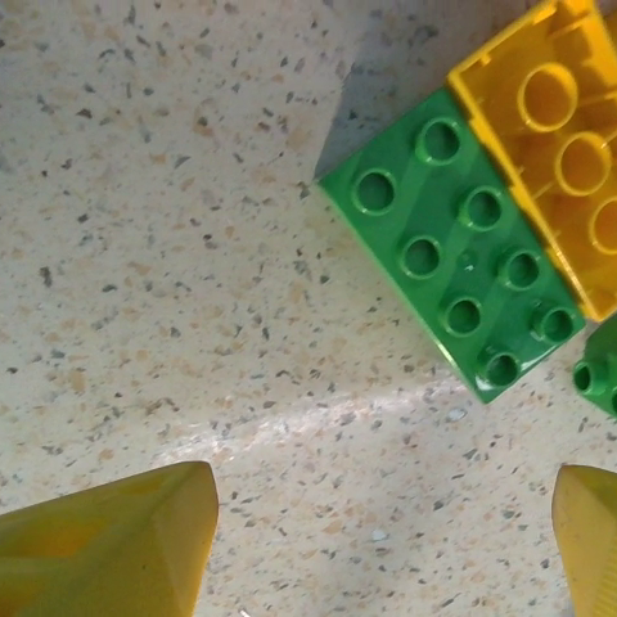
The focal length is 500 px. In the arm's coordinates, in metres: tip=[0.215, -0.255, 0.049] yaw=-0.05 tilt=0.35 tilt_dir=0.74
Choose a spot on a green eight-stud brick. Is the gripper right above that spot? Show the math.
Green eight-stud brick: pixel (459, 296)
Going straight down, the gripper lands at: (346, 407)
Offset right in the picture ≈ 0.020 m
Offset up in the picture ≈ 0.033 m
Picture right, in the arm's axes = (cos(yaw), sin(yaw)) = (cos(-0.05), sin(-0.05)) = (0.999, -0.050)
Picture up, in the arm's axes = (-sin(yaw), cos(yaw)) = (0.050, 0.999)
Move = offset right × picture right + offset up × picture up = 0.020 × (0.999, -0.050) + 0.033 × (0.050, 0.999) = (0.022, 0.032) m
New position = tip + move = (0.215, -0.255) + (0.022, 0.032) = (0.237, -0.223) m
Length of the move = √(0.022² + 0.032²) = 0.039 m
Lined up (within 0.02 m)? 0.039 ≥ 0.02, so no
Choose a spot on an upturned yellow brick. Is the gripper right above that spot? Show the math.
Upturned yellow brick: pixel (571, 167)
Going straight down, the gripper lands at: (346, 407)
Offset right in the picture ≈ 0.046 m
Offset up in the picture ≈ 0.059 m
Picture right, in the arm's axes = (cos(yaw), sin(yaw)) = (cos(-0.05), sin(-0.05)) = (0.999, -0.050)
Picture up, in the arm's axes = (-sin(yaw), cos(yaw)) = (0.050, 0.999)
Move = offset right × picture right + offset up × picture up = 0.046 × (0.999, -0.050) + 0.059 × (0.050, 0.999) = (0.049, 0.057) m
New position = tip + move = (0.215, -0.255) + (0.049, 0.057) = (0.264, -0.198) m
Length of the move = √(0.049² + 0.057²) = 0.075 m
Lined up (within 0.02 m)? 0.075 ≥ 0.02, so no
